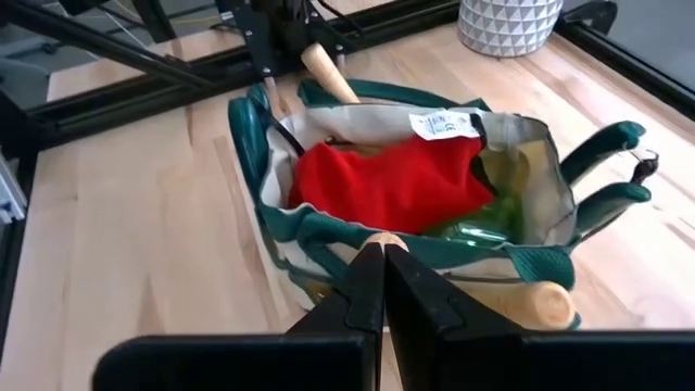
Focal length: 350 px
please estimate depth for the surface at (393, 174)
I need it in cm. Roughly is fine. 21 cm
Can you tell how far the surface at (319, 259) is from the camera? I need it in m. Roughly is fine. 0.18 m
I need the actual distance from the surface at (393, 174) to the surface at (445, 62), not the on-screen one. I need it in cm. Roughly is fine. 35 cm
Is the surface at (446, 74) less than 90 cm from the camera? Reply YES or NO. YES
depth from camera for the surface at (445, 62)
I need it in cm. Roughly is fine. 50 cm
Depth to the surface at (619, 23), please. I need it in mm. 508 mm
